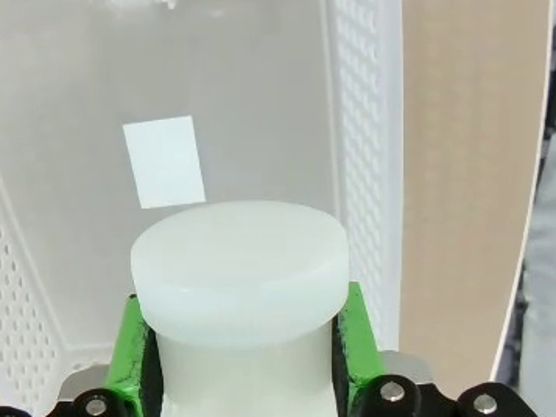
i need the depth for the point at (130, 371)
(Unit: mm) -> 115
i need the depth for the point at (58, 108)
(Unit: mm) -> 262
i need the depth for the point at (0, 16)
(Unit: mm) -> 234
